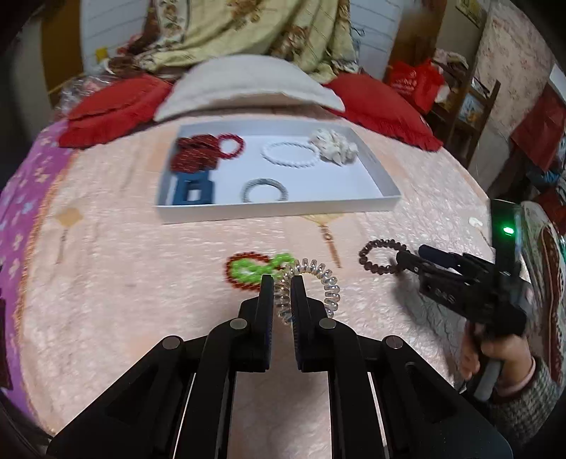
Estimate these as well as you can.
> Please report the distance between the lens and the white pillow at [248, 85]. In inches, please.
15.0 in.
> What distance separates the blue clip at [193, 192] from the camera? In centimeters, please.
26.7 cm.
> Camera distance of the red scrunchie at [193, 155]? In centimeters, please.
28.3 cm.
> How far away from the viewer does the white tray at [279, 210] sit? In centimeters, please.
26.0 cm.
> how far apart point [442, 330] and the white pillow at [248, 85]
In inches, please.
21.4 in.
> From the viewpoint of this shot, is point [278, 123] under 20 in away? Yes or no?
Yes.
